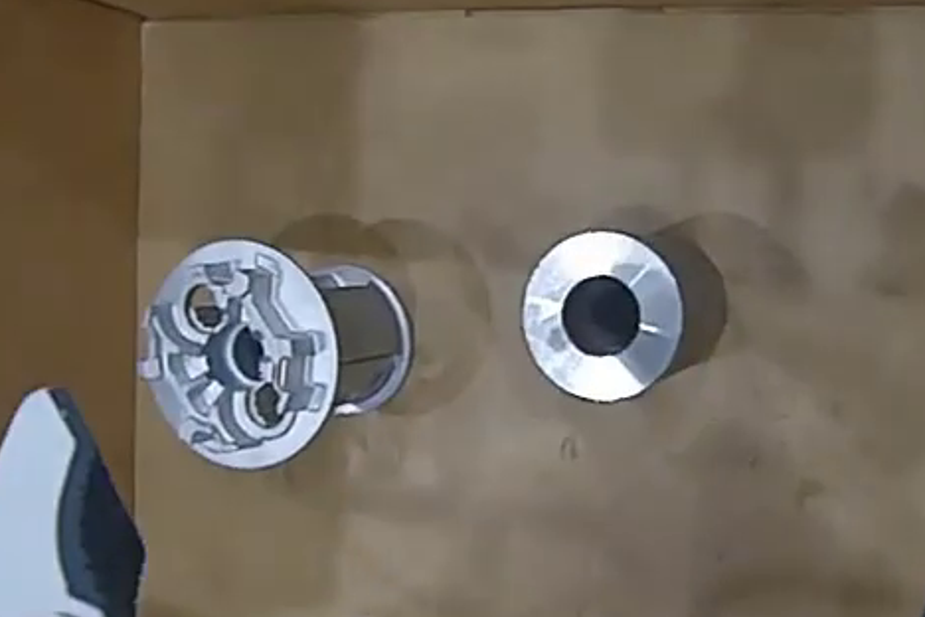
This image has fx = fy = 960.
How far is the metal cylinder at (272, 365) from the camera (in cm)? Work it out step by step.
Actual span ≈ 5.5 cm
Edge pixels: (250, 467), (297, 259)
Span in the image = √((297 - 250)² + (467 - 259)²) = 213 px
Depth = focal length × actual span / span in the image = 960 × 5.5 / 213 = 24.8 cm
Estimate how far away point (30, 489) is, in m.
0.096
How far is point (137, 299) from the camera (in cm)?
31.1
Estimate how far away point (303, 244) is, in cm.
29.7
